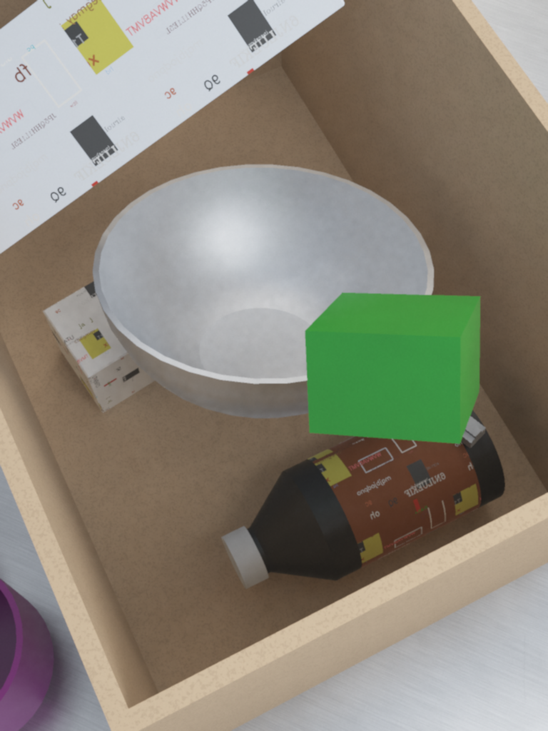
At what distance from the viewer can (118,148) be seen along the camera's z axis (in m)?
0.42

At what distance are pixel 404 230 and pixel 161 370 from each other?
0.506 feet

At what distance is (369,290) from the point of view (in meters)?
0.55

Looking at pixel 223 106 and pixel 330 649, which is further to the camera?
pixel 223 106

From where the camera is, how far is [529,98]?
424 mm

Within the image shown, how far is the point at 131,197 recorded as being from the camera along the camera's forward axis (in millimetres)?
656

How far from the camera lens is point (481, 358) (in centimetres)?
58.9

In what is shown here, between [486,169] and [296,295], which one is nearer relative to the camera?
[486,169]

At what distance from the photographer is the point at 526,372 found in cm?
53.9

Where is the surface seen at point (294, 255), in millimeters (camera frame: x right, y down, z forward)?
(11, -62, 568)

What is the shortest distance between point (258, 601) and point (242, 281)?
17.7cm

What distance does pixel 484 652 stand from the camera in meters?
0.55

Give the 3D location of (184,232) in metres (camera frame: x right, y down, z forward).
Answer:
(-0.049, -0.073, 0.555)

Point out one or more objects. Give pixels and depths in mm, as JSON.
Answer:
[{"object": "bowl", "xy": [247, 278], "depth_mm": 569}, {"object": "bottle", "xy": [362, 505], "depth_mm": 514}]

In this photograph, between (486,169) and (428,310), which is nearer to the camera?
(428,310)

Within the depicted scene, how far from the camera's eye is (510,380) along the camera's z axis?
22.19 inches

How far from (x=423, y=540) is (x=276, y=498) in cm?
9.8

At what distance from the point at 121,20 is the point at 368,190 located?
0.597ft
